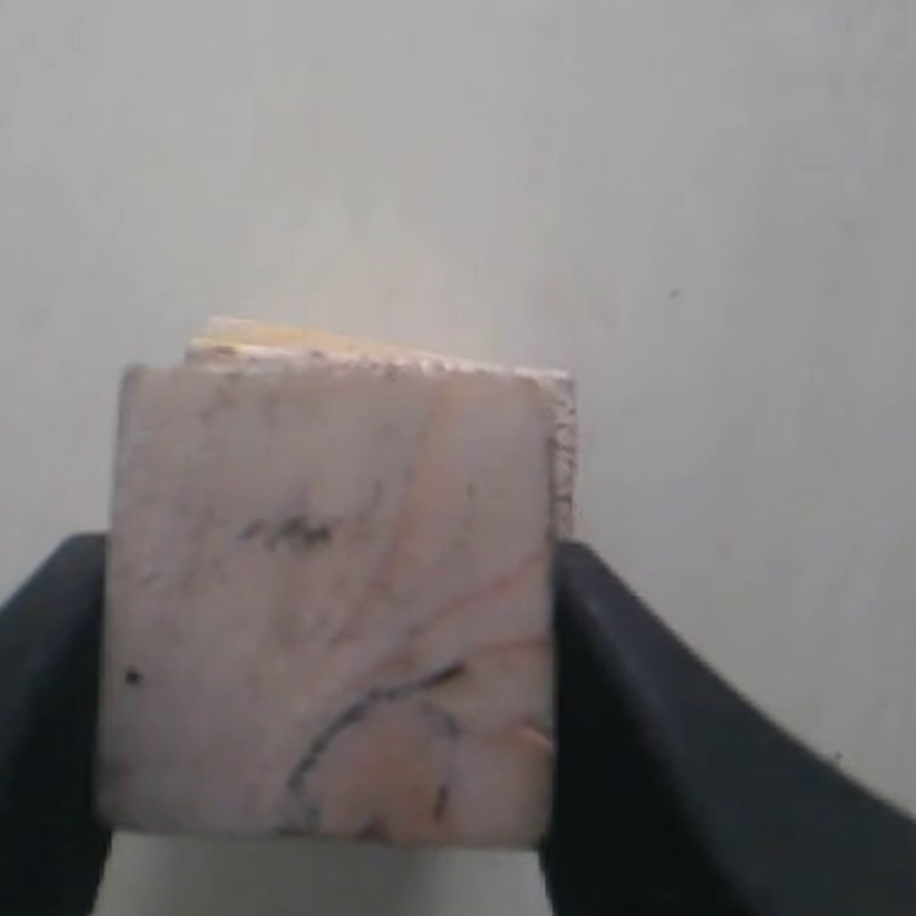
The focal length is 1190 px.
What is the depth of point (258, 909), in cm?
6.0
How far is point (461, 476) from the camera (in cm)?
10.2
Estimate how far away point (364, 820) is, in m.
0.08
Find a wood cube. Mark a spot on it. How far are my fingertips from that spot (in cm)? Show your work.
Where the fingertips would meet: pixel (341, 626), depth ≈ 12.0 cm
Wood cube: pixel (333, 667), depth ≈ 9.8 cm
Forward = object depth − fingertip depth = 9.8 − 12.0 = -2.2 cm
Right of the fingertips ≈ -0.1 cm
Down from the fingertips ≈ -0.2 cm
Distance = √(forward² + right² + down²) = √((-2.2)² + (-0.1)² + (-0.2)²) = 2.2 cm
